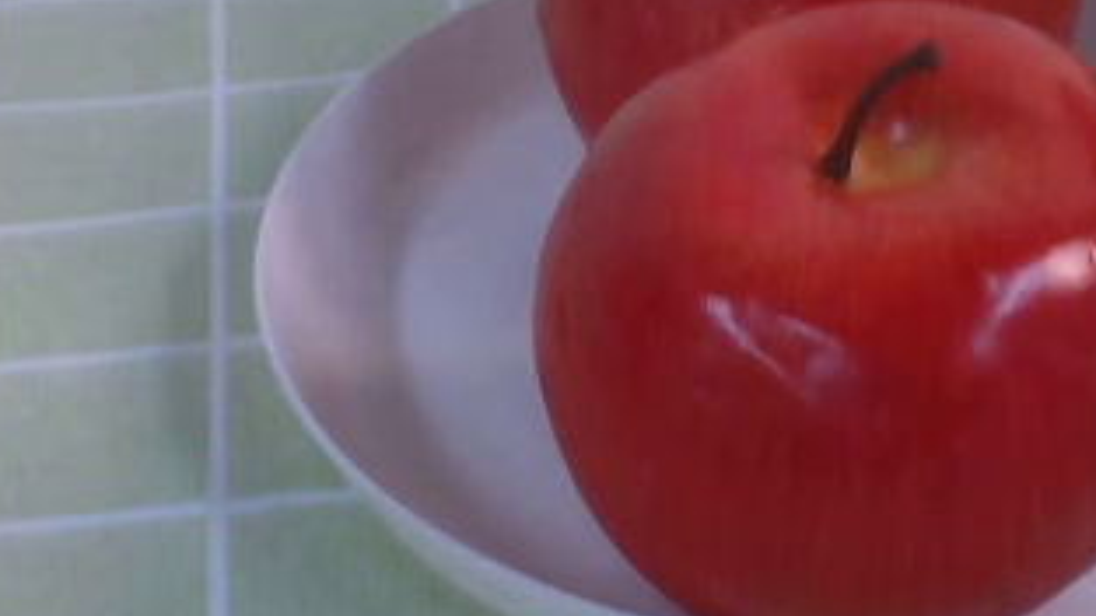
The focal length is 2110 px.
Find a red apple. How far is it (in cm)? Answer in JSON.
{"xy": [873, 274], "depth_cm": 23.2}
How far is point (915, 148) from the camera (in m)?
0.242
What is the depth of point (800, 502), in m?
0.241
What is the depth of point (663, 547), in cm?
26.0
